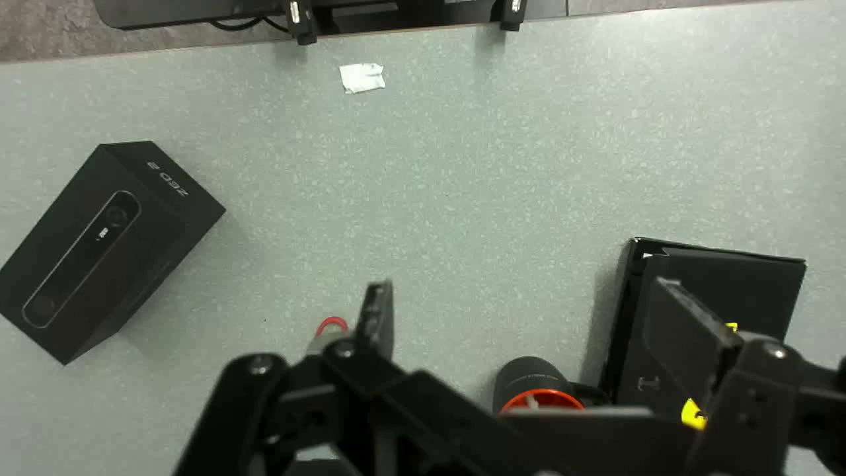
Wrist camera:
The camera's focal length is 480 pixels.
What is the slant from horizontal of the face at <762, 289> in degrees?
5 degrees
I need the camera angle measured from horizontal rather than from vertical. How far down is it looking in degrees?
76 degrees
